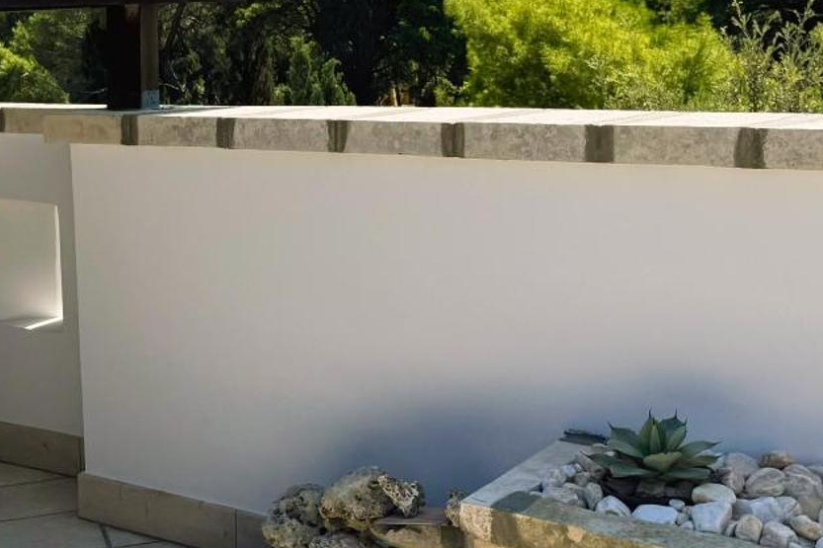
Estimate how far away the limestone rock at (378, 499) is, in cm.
471.1
